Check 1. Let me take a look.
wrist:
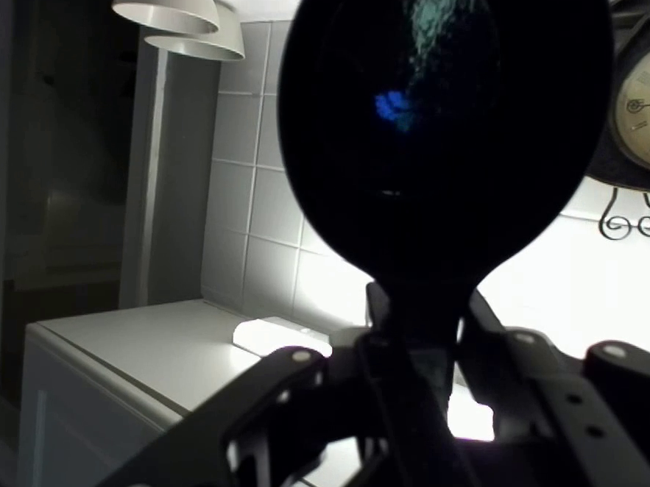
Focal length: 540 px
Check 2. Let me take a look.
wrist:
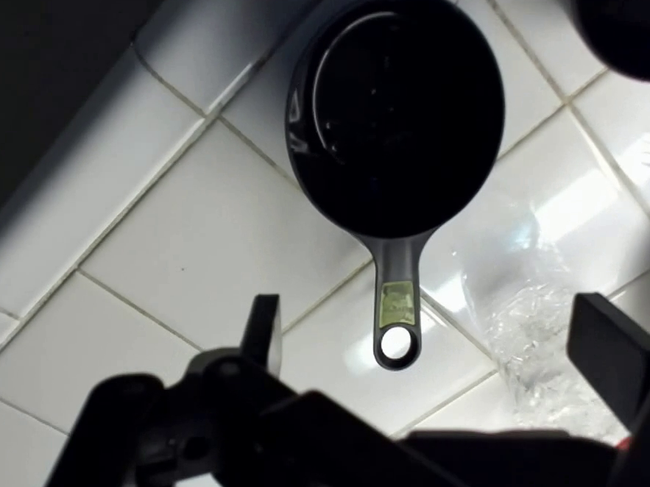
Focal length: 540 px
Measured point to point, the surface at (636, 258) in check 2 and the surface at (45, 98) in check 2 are 1.19 m apart.
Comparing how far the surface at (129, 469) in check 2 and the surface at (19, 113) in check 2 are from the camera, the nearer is the surface at (129, 469) in check 2.
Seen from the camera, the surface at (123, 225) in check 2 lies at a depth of 0.26 m.
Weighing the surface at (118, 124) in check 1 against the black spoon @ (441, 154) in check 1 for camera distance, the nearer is the black spoon @ (441, 154) in check 1.
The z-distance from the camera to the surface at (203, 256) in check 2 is 0.27 m.
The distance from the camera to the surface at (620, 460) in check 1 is 0.08 m.
